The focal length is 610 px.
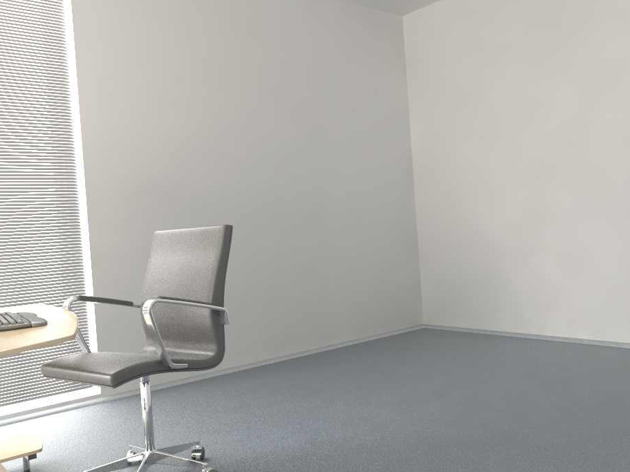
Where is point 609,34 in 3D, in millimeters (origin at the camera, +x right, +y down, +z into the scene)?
(2107, -1439, 4350)

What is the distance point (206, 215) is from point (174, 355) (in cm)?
193

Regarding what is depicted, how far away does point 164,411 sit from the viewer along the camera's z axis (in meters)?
3.60

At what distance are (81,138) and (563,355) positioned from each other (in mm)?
3554

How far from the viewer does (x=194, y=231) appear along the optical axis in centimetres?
276

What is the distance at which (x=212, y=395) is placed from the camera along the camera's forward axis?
12.7ft

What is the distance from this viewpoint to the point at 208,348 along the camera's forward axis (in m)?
2.61

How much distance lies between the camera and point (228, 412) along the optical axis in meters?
3.49

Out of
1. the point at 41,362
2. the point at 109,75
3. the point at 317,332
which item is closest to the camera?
the point at 41,362

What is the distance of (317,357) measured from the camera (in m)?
4.82

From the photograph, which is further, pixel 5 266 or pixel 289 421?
pixel 5 266

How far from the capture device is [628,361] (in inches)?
156

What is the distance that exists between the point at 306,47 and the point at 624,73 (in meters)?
2.44

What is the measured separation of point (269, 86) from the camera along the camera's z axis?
486 cm

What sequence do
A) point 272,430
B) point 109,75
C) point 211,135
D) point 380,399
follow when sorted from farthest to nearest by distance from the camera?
point 211,135, point 109,75, point 380,399, point 272,430

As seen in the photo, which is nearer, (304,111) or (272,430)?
(272,430)

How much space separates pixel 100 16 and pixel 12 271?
1728 millimetres

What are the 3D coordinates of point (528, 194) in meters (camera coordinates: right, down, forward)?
(1.73, -0.34, 4.92)

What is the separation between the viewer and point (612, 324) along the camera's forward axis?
4.45 m

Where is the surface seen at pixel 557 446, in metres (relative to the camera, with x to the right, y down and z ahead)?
(1.03, 0.90, 2.59)

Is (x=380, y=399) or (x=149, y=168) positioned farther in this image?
(x=149, y=168)

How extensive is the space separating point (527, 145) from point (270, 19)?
2293 mm

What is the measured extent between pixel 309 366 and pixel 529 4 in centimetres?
331
